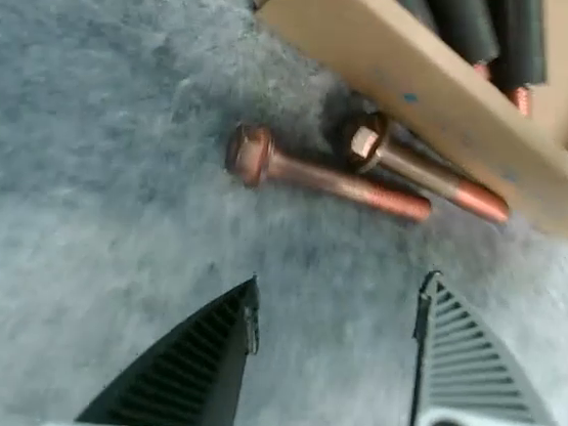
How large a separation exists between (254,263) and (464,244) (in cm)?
8.5

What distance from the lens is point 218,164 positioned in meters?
0.153

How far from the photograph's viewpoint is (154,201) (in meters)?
0.148

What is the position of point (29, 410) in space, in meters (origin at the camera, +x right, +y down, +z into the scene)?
(-0.081, 0.062, 0.145)

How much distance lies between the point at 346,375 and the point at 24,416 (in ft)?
0.363

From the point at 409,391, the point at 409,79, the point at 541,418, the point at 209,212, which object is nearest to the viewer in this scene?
the point at 541,418

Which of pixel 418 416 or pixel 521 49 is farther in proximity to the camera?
pixel 521 49

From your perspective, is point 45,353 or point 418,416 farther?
point 45,353

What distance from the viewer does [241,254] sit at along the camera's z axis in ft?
0.520

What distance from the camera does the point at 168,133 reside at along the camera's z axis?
0.147 m

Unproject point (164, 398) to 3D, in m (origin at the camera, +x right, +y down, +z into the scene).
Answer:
(-0.023, 0.035, 0.086)

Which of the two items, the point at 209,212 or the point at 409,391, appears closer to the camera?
the point at 209,212

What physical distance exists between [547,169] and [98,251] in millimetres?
135

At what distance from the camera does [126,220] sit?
147 millimetres

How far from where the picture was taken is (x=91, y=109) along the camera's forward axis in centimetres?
14.1

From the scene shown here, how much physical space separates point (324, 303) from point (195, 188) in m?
0.063

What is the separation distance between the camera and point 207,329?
10.9 centimetres

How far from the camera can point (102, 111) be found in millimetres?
141

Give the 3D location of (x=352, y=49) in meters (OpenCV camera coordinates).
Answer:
(0.019, -0.046, 0.132)

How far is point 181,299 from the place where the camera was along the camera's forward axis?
0.507 feet

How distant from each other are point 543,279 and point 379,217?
0.274 feet

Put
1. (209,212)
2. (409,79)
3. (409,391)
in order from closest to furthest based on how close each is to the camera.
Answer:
(409,79) < (209,212) < (409,391)

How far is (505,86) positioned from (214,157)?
0.105 m
